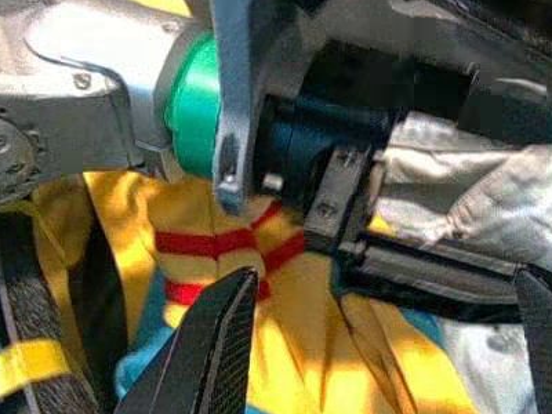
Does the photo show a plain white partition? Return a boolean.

false

Give a pixel on a white cloth, and its distance along the optical axis in cm. (Use "none" if it's out of view.)

(491,196), 21 centimetres

Which object, point (267,80) or point (407,58), has more distance to the camera?

point (407,58)

